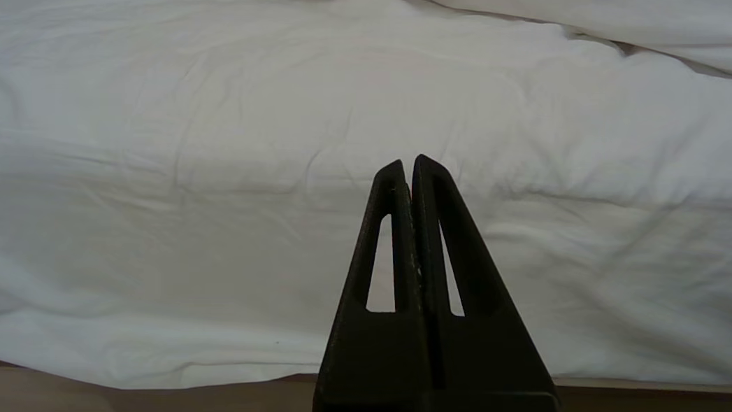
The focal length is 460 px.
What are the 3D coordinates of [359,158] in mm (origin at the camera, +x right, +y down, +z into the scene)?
(-5, -37, 358)

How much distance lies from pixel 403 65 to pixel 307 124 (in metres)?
0.125

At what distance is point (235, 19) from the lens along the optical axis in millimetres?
522

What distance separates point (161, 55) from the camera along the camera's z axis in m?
0.436

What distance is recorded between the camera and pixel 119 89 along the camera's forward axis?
1.286 feet

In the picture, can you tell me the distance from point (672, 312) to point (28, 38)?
680mm

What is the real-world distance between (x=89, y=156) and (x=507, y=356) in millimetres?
393

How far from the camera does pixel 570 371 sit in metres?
0.456

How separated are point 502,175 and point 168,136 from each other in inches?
10.60

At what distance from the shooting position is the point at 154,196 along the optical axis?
14.96 inches

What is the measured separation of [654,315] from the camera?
41.7 centimetres

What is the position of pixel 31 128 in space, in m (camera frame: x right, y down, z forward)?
(-0.280, -0.065, 0.378)

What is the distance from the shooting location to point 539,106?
0.389 metres

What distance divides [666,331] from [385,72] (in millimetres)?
359

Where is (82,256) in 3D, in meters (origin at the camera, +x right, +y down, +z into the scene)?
(-0.275, 0.049, 0.442)

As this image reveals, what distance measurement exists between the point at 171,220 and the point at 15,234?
17.4 cm

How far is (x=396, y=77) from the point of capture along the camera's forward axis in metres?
0.415

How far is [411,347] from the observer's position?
78 mm
